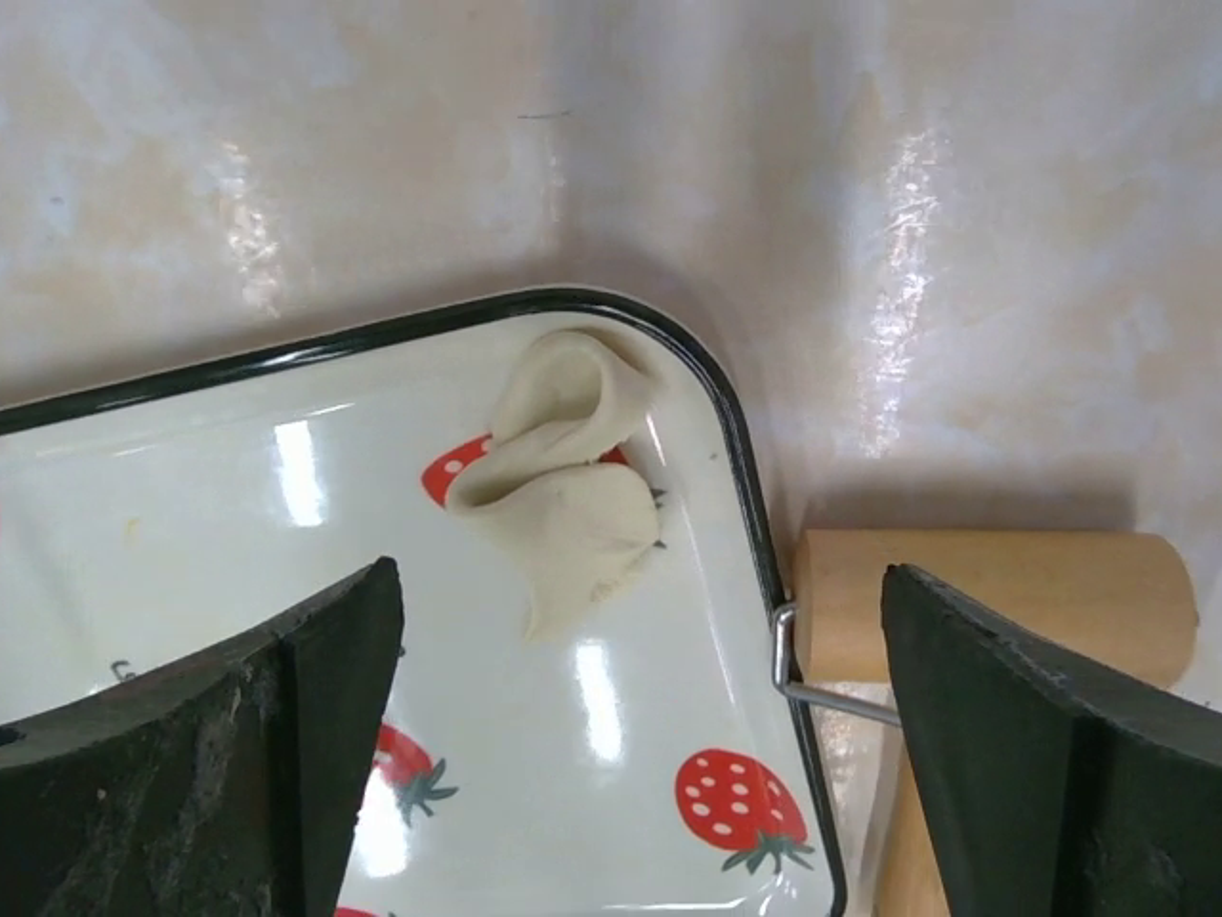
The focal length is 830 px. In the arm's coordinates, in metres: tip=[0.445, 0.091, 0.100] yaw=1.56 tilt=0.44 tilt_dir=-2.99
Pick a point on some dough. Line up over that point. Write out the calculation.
Dough: pixel (564, 511)
Going straight down, the gripper lands at: (669, 412)
Gap right in the image ≈ -0.030 m
Gap up in the image ≈ -0.030 m
Image right, in the arm's axes = (cos(yaw), sin(yaw)) = (cos(1.56), sin(1.56)) = (0.011, 1.000)
Image up, in the arm's axes = (-sin(yaw), cos(yaw)) = (-1.000, 0.011)
Move = gap right × image right + gap up × image up = -0.030 × (0.011, 1.000) + (-0.030) × (-1.000, 0.011) = (0.030, -0.030) m
Target = tip + move = (0.445, 0.091) + (0.030, -0.030) = (0.475, 0.061) m
Distance to move = √(0.030² + (-0.030)²) = 0.042 m
Lined up to begin with (within 0.02 m)? 0.042 ≥ 0.02, so no
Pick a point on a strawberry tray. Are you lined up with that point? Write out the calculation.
Strawberry tray: pixel (86, 524)
Going straight down, the gripper lands at: (669, 412)
Gap right in the image ≈ -0.180 m
Gap up in the image ≈ -0.043 m
Image right, in the arm's axes = (cos(yaw), sin(yaw)) = (cos(1.56), sin(1.56)) = (0.011, 1.000)
Image up, in the arm's axes = (-sin(yaw), cos(yaw)) = (-1.000, 0.011)
Move = gap right × image right + gap up × image up = -0.180 × (0.011, 1.000) + (-0.043) × (-1.000, 0.011) = (0.041, -0.180) m
Target = tip + move = (0.445, 0.091) + (0.041, -0.180) = (0.486, -0.089) m
Distance to move = √(0.041² + (-0.180)²) = 0.185 m
Lined up (within 0.02 m)? 0.185 ≥ 0.02, so no
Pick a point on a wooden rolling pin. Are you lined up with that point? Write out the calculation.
Wooden rolling pin: pixel (1093, 587)
Going straight down, the gripper lands at: (669, 412)
Gap right in the image ≈ 0.109 m
Gap up in the image ≈ -0.033 m
Image right, in the arm's axes = (cos(yaw), sin(yaw)) = (cos(1.56), sin(1.56)) = (0.011, 1.000)
Image up, in the arm's axes = (-sin(yaw), cos(yaw)) = (-1.000, 0.011)
Move = gap right × image right + gap up × image up = 0.109 × (0.011, 1.000) + (-0.033) × (-1.000, 0.011) = (0.034, 0.109) m
Target = tip + move = (0.445, 0.091) + (0.034, 0.109) = (0.479, 0.200) m
Distance to move = √(0.034² + 0.109²) = 0.114 m
Lined up (within 0.02 m)? 0.114 ≥ 0.02, so no
